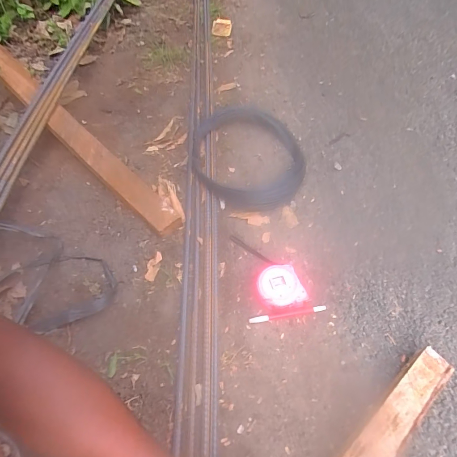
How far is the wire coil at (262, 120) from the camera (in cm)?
83.8
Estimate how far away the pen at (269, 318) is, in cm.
61.6
